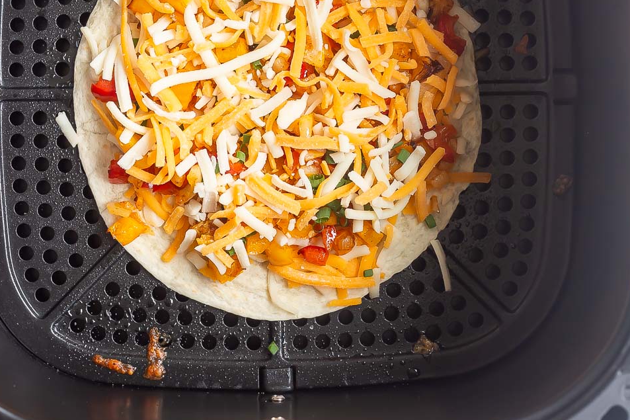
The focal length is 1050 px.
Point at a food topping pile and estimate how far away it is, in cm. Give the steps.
Pixel: (283, 103)
Edges: (116, 142), (458, 64)
Size in the image = √((458 − 116)² + (142 − 64)²) = 351 px
Physical size ≈ 12.3 cm
Distance from the camera = focal length × physical size ÷ size in the image = 1050 × 12.3 ÷ 351 = 36.8 cm
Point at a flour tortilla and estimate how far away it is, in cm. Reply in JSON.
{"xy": [102, 147], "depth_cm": 38.0}
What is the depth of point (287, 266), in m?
0.368
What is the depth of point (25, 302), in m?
0.374
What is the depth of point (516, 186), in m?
0.375
